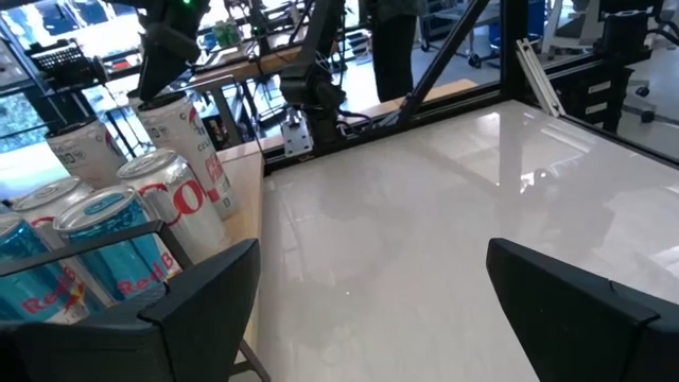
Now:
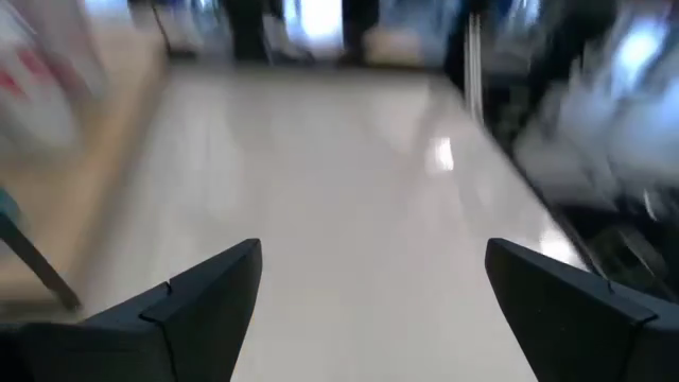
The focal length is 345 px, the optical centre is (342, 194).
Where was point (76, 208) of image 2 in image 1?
hidden
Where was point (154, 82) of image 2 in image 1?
[265, 188]
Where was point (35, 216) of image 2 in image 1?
hidden
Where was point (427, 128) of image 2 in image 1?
[514, 149]
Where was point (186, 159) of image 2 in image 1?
[307, 242]
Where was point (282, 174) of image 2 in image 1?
[394, 230]
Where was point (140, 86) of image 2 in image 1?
[257, 194]
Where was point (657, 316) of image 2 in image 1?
on the gripper
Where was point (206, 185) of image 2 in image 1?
[331, 258]
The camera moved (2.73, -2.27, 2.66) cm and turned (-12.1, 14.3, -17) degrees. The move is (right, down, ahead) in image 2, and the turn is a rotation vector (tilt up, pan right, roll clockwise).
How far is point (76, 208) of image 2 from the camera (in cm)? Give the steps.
Match in image 1: hidden, so can't triangulate
Depth ~ 28.4 cm
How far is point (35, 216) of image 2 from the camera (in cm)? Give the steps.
Match in image 1: hidden, so can't triangulate
Depth ~ 27.0 cm
